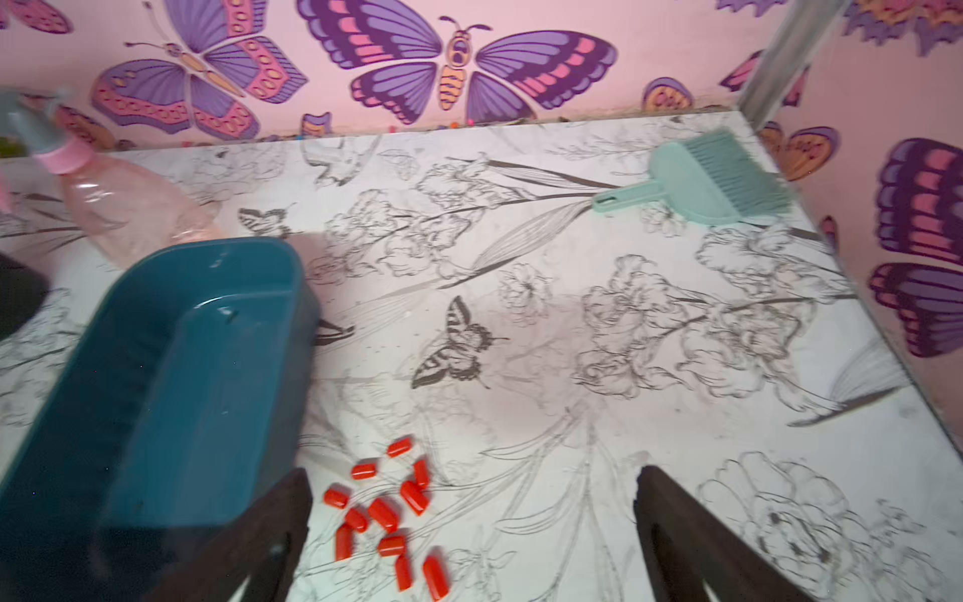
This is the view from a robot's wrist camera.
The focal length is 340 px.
Is the green hand brush at column 710, row 180 left or right of the gripper, and by how much? Use centimeters.
right: 25.7

the spray bottle at column 128, row 207 relative to the jaws, all three axes please
Use centimeters.
left: 30.9; up: 1.8; forward: 23.7

Teleop check: in the wrist view, should I jog up or down to line up with the green hand brush at column 710, row 180, and how far? Use centimeters.
up: 2.6

